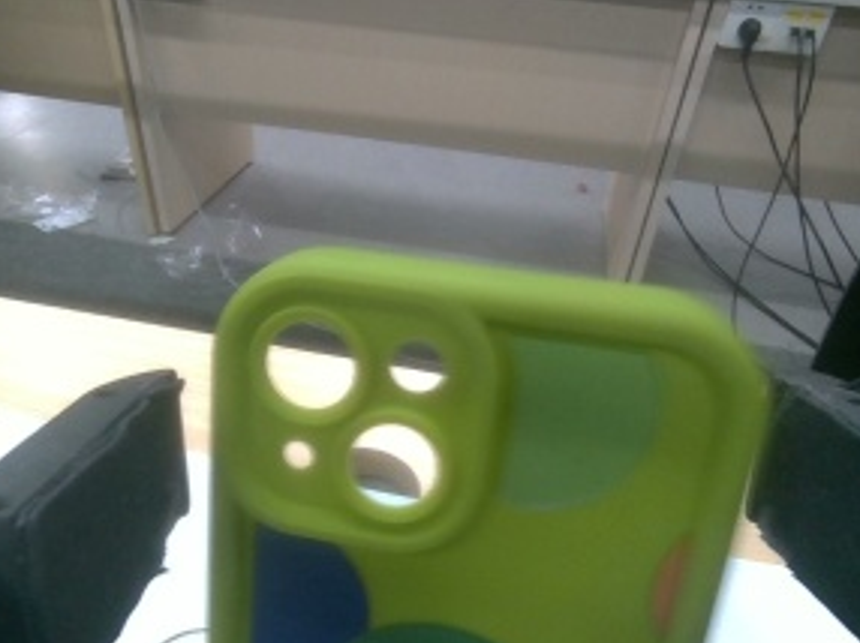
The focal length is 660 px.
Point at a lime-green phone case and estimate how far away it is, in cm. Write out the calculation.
Location: (476, 506)
Opposite edges: (213, 479), (743, 487)
Size in the image = √((743 - 213)² + (487 - 479)²) = 530 px
Actual size ≈ 6.7 cm
Distance = focal length · actual size / size in the image = 660 · 6.7 / 530 = 8.3 cm
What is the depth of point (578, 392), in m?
0.079
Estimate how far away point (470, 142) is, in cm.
141.0
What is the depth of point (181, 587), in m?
0.211
